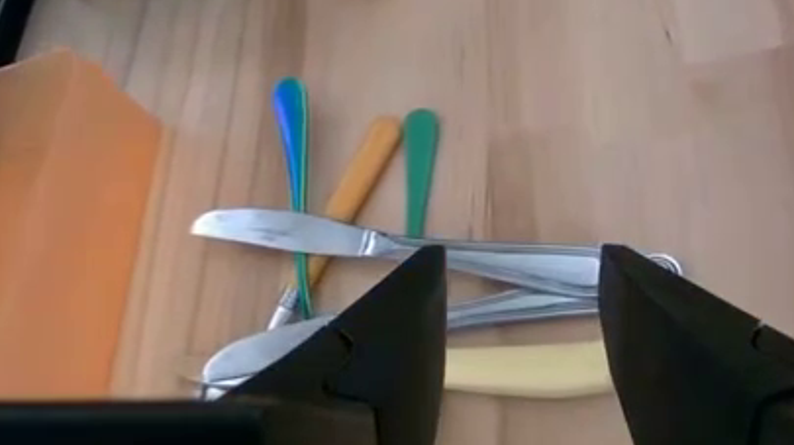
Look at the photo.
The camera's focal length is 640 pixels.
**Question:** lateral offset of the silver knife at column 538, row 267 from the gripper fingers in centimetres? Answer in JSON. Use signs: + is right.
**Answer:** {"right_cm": 1.8}

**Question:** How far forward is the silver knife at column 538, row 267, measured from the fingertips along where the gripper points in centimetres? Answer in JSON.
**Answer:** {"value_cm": 13.3}

